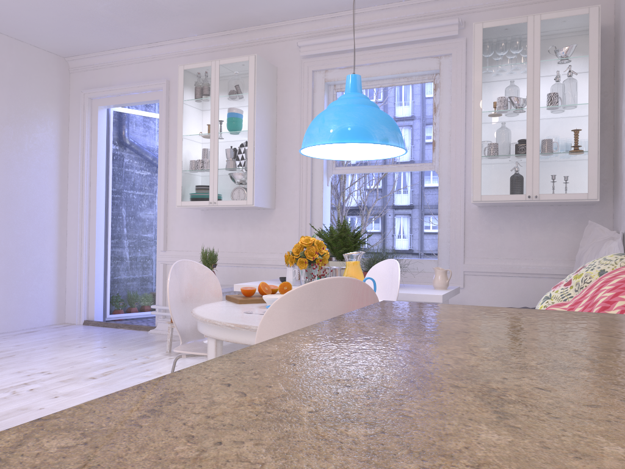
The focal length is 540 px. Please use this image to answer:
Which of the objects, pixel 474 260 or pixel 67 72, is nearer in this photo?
pixel 474 260

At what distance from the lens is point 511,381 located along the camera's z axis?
39 centimetres

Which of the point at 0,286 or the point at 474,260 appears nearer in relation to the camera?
the point at 474,260

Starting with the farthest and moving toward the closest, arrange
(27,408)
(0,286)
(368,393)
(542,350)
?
1. (0,286)
2. (27,408)
3. (542,350)
4. (368,393)

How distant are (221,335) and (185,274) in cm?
67

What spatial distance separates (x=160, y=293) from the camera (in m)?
5.47

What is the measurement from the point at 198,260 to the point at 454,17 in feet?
10.4

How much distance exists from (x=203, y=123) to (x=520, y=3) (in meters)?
2.78

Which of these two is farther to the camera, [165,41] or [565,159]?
[165,41]

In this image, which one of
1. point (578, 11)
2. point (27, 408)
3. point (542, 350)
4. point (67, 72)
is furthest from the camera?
point (67, 72)

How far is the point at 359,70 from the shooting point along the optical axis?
4724mm

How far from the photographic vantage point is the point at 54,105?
5.85m

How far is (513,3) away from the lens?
13.7 ft

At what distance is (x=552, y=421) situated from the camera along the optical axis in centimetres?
31

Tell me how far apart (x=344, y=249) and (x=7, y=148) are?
364 cm

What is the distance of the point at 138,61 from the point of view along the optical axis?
5.65m

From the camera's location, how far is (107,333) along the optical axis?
540 cm

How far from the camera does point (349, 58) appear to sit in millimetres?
4717

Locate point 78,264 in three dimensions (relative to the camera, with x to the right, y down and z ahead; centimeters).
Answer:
(-255, 32, 589)

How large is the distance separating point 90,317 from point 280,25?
12.0 ft

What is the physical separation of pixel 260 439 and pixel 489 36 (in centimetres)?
413

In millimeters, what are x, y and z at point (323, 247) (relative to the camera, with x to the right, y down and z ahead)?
(54, 63, 2726)

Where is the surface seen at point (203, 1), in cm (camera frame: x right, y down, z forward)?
(-91, -194, 452)
